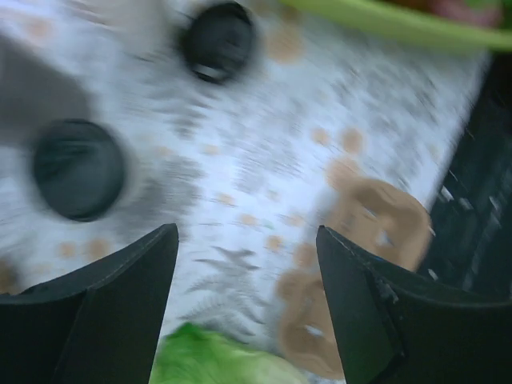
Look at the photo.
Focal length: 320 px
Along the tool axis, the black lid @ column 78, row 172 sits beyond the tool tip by 9.7 cm.
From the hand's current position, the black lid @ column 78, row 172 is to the left.
